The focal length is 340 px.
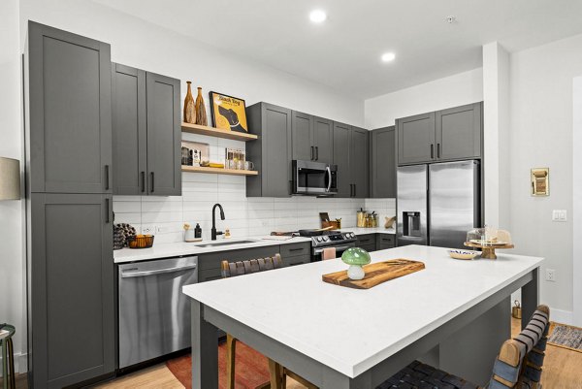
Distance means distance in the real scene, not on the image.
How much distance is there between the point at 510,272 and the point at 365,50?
114 inches

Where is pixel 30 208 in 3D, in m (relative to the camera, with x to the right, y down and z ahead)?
(-1.64, 0.09, 2.16)

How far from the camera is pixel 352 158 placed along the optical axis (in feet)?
16.4

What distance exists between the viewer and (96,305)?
2.38 metres

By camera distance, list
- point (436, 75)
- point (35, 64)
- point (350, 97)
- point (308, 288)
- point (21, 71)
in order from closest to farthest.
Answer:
point (308, 288), point (35, 64), point (21, 71), point (436, 75), point (350, 97)

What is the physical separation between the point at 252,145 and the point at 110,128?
1.74m

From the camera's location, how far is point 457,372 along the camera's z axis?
7.00 ft

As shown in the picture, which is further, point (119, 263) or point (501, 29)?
point (501, 29)

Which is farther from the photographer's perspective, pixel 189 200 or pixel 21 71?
pixel 189 200

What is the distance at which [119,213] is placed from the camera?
9.94ft

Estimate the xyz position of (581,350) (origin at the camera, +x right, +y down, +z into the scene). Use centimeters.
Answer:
(250, 134, 294)

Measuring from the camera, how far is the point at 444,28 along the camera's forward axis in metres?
3.40

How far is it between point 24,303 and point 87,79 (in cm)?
174

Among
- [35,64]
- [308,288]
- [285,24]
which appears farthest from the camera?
[285,24]

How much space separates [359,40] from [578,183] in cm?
267

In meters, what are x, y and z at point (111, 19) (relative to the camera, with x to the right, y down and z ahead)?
(-1.61, -1.56, 3.05)

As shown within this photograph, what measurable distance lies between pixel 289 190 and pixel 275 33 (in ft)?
5.68

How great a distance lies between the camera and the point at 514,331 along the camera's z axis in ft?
10.9

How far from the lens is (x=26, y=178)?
236 cm

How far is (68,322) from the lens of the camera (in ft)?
7.45

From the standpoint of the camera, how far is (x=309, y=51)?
3934 mm

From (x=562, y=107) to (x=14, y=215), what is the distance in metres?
5.23
